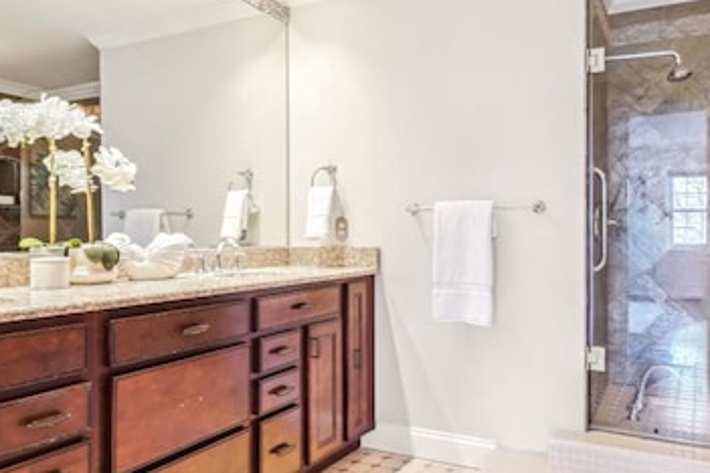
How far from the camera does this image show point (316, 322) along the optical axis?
245 cm

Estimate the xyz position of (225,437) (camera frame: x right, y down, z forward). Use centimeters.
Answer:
(-43, 68, 197)

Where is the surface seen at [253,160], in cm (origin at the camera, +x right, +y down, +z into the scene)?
(-50, -38, 297)

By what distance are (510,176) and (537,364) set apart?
2.74 feet

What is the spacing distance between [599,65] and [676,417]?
1623 mm

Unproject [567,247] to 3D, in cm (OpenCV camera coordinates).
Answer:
(91, 5, 241)

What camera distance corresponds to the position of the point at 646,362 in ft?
9.47

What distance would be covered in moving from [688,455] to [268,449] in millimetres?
1614

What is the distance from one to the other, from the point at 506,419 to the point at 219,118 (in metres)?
1.95

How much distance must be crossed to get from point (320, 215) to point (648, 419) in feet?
5.86

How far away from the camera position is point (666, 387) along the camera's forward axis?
110 inches

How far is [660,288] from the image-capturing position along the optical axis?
2.96 m

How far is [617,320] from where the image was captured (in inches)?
115

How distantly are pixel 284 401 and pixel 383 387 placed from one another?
73cm

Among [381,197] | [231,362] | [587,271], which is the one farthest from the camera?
[381,197]

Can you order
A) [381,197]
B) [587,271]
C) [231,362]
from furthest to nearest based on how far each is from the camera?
[381,197] > [587,271] > [231,362]

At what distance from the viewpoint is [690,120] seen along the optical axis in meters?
2.86

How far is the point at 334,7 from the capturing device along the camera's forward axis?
297cm

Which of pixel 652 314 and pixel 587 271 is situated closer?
pixel 587 271

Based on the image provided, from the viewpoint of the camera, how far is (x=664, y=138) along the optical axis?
2918mm

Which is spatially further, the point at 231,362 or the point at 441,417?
the point at 441,417

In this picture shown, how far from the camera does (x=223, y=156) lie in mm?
2862

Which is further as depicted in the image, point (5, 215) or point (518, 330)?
point (518, 330)
